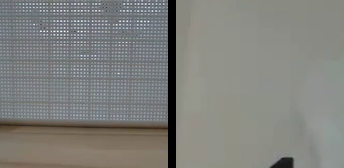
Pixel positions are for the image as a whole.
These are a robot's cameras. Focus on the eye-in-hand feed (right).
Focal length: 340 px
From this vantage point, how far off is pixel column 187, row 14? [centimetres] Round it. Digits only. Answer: 39
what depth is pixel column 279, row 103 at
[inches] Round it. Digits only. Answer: 14
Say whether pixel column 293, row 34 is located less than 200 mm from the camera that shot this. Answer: No
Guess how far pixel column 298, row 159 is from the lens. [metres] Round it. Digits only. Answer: 0.34
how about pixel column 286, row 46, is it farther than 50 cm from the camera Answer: No
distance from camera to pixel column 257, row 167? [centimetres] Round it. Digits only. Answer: 35
